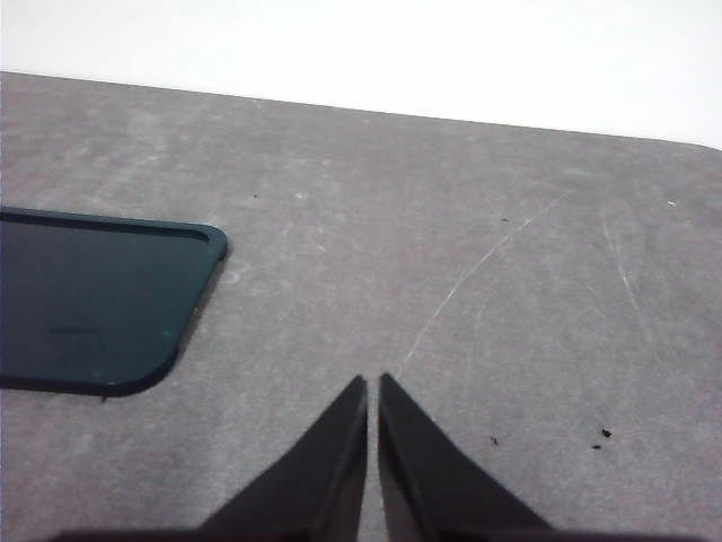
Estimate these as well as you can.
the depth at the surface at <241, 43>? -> About 630 millimeters.
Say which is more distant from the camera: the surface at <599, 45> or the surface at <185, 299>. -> My answer is the surface at <599, 45>.
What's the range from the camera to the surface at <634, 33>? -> 615 millimeters.
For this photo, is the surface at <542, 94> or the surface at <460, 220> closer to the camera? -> the surface at <460, 220>
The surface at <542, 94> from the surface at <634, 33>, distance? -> Approximately 122 millimeters.
